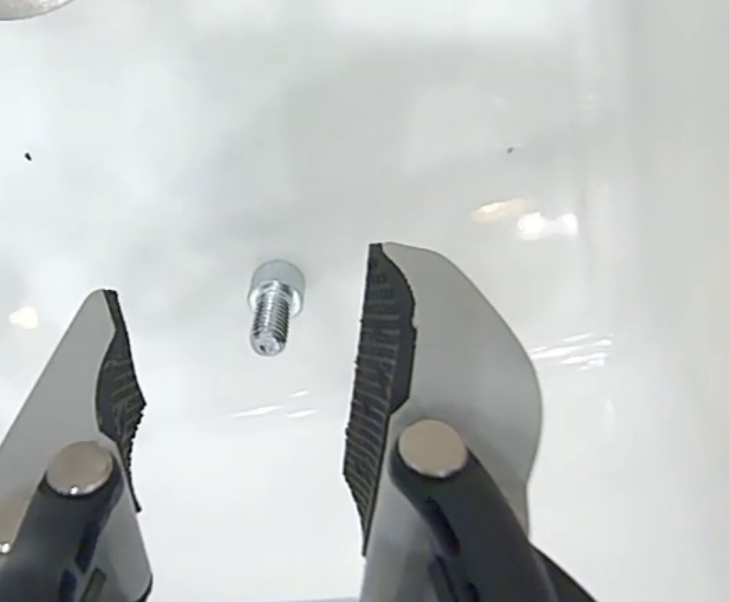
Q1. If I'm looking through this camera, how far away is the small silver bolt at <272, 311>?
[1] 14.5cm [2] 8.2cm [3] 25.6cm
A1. 1

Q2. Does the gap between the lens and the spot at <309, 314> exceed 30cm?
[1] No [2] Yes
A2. 1

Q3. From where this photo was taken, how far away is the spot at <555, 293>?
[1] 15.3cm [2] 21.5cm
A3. 1

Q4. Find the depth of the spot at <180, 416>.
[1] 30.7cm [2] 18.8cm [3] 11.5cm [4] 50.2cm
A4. 2

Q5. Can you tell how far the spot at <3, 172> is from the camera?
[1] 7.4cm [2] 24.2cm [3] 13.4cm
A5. 3

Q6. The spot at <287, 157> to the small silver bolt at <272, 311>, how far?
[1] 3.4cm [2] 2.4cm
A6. 1

